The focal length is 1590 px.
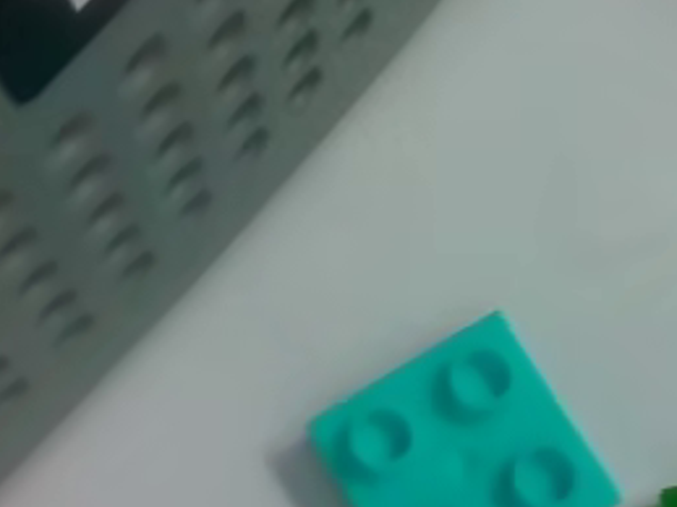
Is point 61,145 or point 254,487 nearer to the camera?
point 61,145

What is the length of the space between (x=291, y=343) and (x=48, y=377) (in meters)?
0.044

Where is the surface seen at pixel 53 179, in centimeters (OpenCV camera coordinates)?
(-2.7, -0.7, 15.4)

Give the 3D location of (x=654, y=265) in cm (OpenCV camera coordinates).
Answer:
(4.6, 0.2, 22.9)

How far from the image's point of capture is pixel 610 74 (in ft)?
0.779

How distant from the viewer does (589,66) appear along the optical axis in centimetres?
23.8

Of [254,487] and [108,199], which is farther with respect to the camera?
[254,487]

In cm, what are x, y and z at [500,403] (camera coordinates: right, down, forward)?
(2.2, 2.0, 21.1)

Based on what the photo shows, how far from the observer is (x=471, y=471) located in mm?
211

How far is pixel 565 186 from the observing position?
0.232m

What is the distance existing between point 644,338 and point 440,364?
0.104 feet

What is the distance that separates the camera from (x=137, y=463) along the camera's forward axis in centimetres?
22.0

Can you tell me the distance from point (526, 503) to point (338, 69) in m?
0.061

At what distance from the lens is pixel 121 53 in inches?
5.78

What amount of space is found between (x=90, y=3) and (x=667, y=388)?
118 mm

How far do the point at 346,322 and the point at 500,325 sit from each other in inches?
0.91

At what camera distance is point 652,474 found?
22.0 centimetres

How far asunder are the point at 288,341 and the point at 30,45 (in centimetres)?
9.9

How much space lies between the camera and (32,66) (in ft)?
0.443

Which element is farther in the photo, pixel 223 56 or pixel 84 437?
pixel 84 437

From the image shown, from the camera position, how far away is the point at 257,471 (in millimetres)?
220
